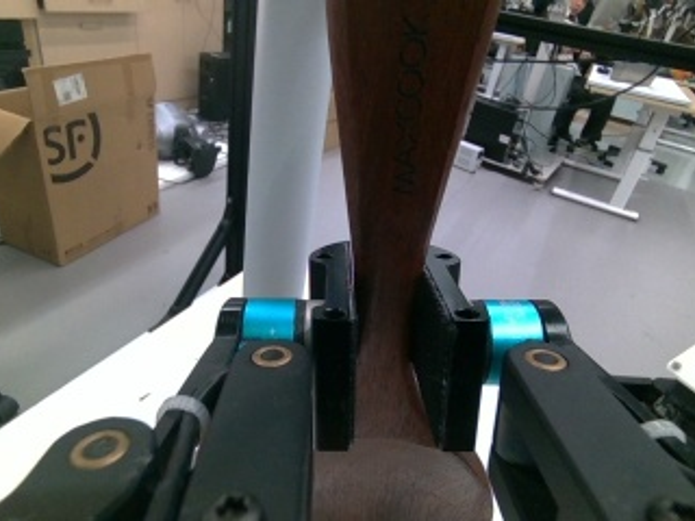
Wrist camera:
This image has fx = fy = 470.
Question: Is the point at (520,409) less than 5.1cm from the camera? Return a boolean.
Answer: False

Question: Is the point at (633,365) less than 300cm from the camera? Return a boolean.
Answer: True

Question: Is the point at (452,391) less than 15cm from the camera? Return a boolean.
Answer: True

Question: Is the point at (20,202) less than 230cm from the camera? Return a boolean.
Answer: True

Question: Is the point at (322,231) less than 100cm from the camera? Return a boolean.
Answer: False

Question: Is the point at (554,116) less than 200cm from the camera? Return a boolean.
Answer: False

